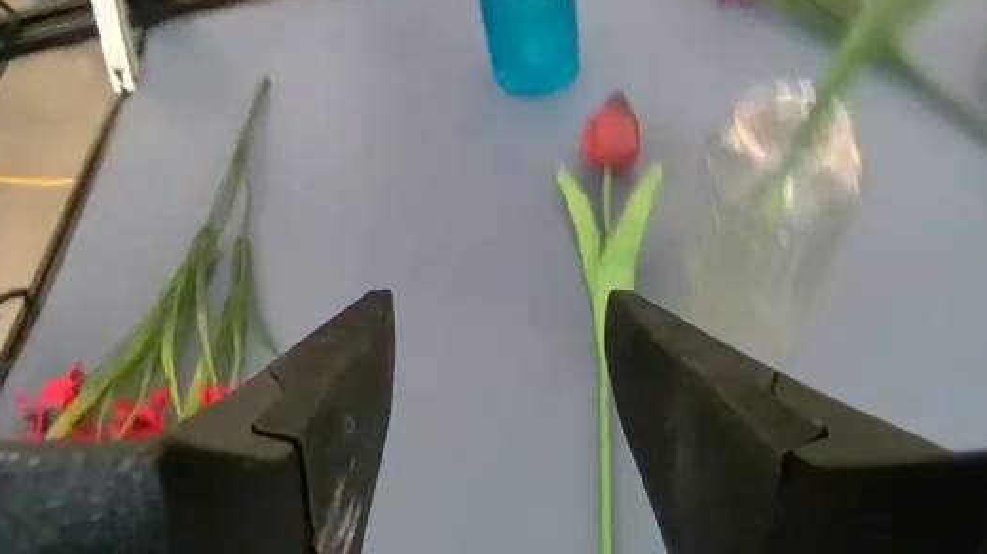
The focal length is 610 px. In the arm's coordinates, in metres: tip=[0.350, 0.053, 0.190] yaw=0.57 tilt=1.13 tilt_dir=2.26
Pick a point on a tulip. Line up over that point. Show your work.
Tulip: pixel (608, 137)
Spot straight below the gripper: below the picture
Offset right in the picture ≈ 0.048 m
Offset up in the picture ≈ 0.214 m
Picture right, in the arm's axes = (cos(yaw), sin(yaw)) = (cos(0.57), sin(0.57)) = (0.842, 0.540)
Picture up, in the arm's axes = (-sin(yaw), cos(yaw)) = (-0.540, 0.842)
Move = offset right × picture right + offset up × picture up = 0.048 × (0.842, 0.540) + 0.214 × (-0.540, 0.842) = (-0.075, 0.206) m
Goal = tip + move = (0.350, 0.053) + (-0.075, 0.206) = (0.275, 0.259) m
Length of the move = √((-0.075)² + 0.206²) = 0.219 m
Lined up before the move (within 0.02 m)? 0.219 ≥ 0.02, so no
